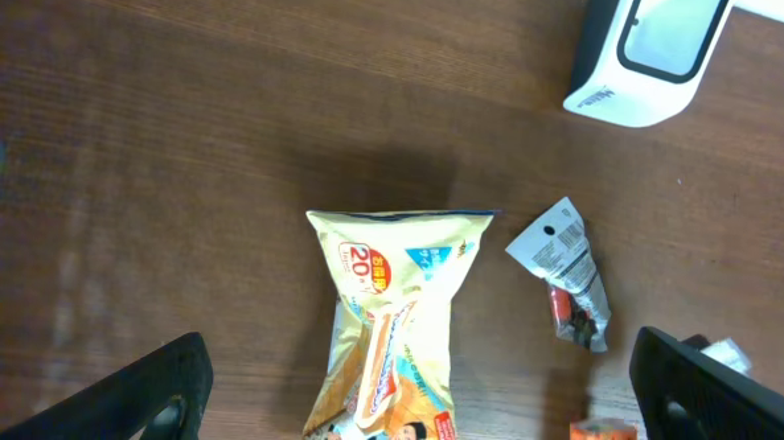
From the wrist camera, does the yellow snack bag at x=401, y=254 show up left or right of the gripper?
1. left
2. right
1

